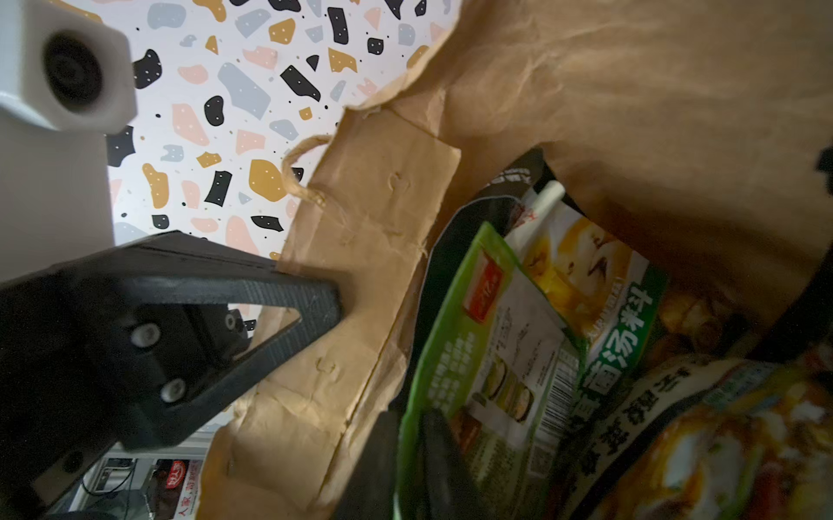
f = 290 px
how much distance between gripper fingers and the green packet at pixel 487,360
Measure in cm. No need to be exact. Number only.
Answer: 4
